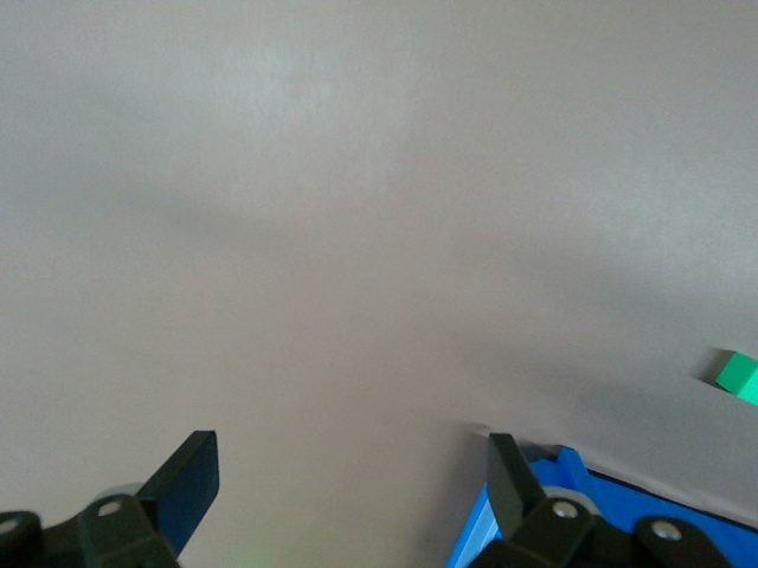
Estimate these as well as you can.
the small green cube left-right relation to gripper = right
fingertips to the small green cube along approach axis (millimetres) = 250
